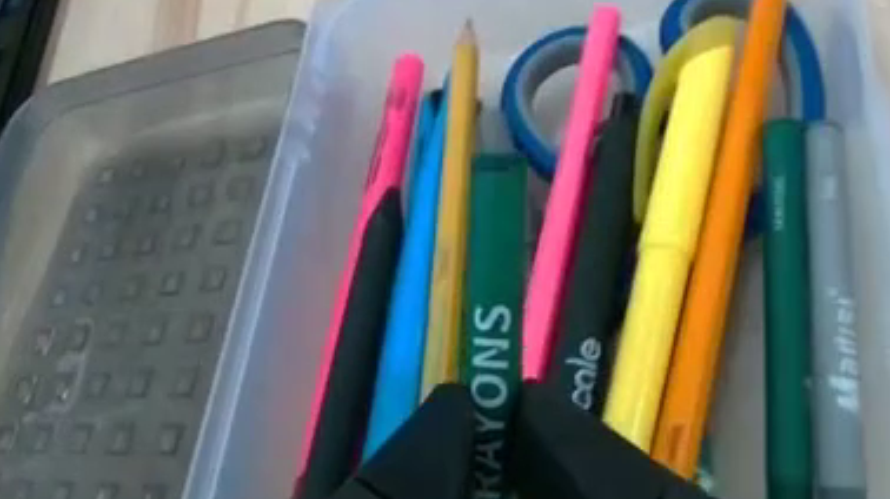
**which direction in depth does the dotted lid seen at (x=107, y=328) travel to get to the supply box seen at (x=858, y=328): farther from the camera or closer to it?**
closer

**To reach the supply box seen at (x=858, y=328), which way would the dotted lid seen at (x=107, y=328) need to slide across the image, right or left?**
right

